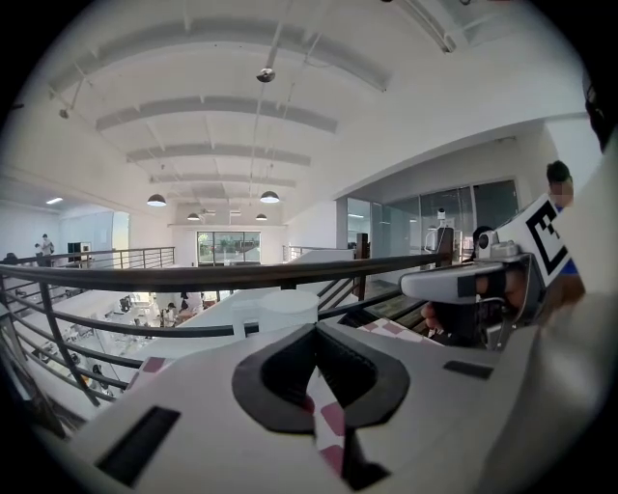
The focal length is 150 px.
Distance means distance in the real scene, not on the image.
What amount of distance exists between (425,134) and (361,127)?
130.7 centimetres

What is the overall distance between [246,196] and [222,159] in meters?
2.10

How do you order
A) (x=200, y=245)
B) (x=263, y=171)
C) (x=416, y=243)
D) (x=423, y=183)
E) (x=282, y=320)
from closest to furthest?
(x=282, y=320) → (x=423, y=183) → (x=416, y=243) → (x=263, y=171) → (x=200, y=245)

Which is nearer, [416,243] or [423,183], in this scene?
[423,183]

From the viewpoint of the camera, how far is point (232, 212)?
5596 mm

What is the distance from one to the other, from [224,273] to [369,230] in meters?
4.19

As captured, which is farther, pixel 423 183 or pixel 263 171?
pixel 263 171

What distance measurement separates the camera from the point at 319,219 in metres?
4.17

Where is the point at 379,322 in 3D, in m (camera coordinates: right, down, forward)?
(0.320, 0.345, 0.602)

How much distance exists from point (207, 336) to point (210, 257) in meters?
6.25

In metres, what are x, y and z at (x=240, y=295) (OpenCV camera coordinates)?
(-0.936, 0.620, 1.775)

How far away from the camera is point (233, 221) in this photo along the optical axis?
5.65 metres

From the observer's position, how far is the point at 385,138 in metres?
1.65

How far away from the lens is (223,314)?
67.09 inches

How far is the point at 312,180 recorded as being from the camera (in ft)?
13.23

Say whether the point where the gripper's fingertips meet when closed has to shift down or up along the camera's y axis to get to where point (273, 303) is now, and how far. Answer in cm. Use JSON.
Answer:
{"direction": "down", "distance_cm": 6.1}

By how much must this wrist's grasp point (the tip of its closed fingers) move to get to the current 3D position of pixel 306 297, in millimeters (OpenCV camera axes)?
(-19, 61, 221)

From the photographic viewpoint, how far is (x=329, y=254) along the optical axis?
90.46 inches

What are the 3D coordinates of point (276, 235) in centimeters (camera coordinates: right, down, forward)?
(-149.5, -57.2, 613.9)

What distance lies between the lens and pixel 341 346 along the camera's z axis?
0.237ft

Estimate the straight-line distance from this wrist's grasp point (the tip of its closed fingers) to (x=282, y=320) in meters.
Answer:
0.18

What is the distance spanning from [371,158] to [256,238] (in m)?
5.39

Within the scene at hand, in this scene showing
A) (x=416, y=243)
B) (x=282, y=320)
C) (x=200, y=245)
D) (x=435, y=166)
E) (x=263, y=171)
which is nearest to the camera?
(x=282, y=320)

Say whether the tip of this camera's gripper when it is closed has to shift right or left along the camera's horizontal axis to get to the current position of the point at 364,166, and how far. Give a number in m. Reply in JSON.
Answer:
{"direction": "right", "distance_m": 0.875}

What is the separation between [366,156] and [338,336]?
269.4 cm

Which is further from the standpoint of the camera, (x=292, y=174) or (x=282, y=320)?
(x=292, y=174)

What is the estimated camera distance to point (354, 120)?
2.15 meters
